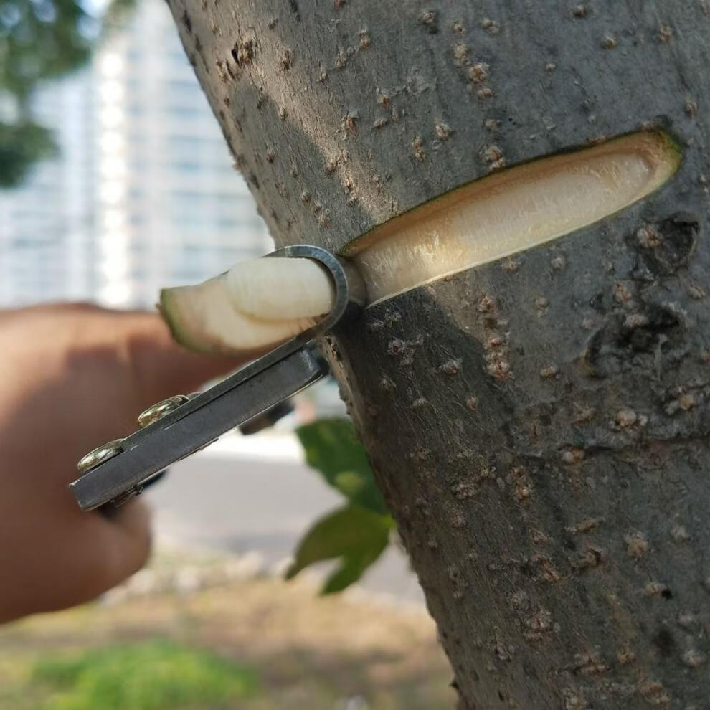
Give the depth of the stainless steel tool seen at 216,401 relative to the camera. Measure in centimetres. Roughly 23.2 centimetres from the viewpoint.
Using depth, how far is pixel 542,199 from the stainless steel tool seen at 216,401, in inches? It's about 2.9 inches.
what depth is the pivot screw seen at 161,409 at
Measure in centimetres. Close to 24.4 centimetres.
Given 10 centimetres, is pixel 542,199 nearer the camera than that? no
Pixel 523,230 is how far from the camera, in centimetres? Roughly 22.0 centimetres.
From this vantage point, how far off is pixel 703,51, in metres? It's 0.217 metres away.
